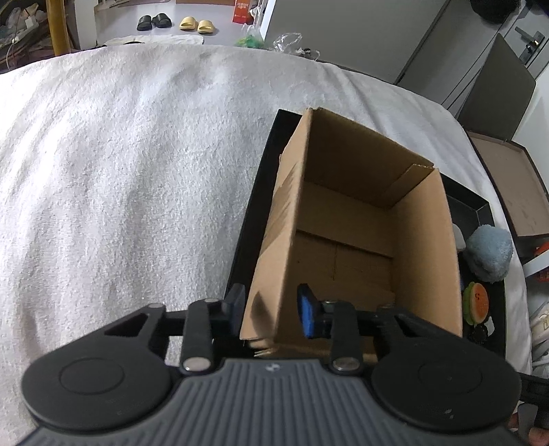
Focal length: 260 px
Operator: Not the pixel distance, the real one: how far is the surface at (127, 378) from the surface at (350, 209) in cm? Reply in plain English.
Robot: Around 24.4 centimeters.
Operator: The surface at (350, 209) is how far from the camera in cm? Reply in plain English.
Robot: The depth is 25.4 centimeters.
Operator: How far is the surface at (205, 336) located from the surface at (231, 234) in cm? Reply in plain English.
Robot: I'd say 16.2 centimeters.
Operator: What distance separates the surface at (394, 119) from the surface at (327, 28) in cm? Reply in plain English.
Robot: Roughly 102.6 centimeters.
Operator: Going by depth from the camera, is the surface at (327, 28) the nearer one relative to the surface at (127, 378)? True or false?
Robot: false
